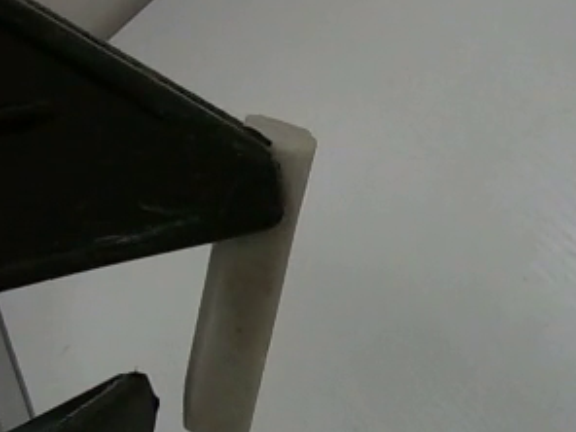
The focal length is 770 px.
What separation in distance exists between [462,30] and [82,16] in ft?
1.08

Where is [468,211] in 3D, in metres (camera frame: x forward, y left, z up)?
(0.382, -0.091, 0.002)

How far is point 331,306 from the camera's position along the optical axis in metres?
0.40

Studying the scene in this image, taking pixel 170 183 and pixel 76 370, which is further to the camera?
pixel 76 370

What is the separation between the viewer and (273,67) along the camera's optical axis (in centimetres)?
51.2

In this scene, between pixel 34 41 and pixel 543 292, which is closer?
pixel 34 41

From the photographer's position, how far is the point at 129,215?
120 millimetres

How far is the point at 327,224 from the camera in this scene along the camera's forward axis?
1.391ft

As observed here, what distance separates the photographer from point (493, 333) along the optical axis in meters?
0.34

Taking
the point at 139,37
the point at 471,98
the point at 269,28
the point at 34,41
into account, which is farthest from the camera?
the point at 139,37

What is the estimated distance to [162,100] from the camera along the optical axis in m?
0.12

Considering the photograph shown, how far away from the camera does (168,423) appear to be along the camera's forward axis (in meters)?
0.41

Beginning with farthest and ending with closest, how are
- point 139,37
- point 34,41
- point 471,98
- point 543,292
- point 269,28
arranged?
point 139,37 → point 269,28 → point 471,98 → point 543,292 → point 34,41

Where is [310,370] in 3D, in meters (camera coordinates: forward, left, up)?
(0.383, -0.012, -0.078)

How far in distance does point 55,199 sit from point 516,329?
0.26 meters

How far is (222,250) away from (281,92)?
1.242 ft

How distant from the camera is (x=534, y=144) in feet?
1.25

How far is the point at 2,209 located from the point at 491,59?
352mm

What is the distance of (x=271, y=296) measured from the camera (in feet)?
0.43

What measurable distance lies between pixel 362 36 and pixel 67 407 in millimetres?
395

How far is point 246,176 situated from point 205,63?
44.4 cm

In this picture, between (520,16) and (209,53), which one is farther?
(209,53)

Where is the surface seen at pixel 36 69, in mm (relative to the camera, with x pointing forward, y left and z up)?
(117, 36, 21)
